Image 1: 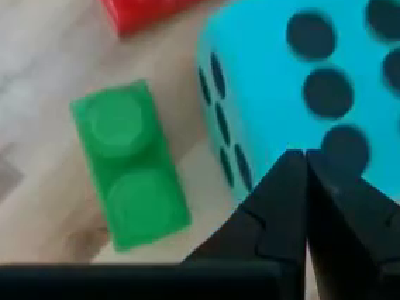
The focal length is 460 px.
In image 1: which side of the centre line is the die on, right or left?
right
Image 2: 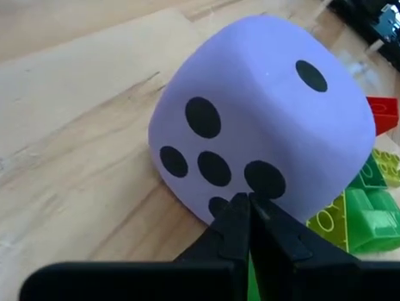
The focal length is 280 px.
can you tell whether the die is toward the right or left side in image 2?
right
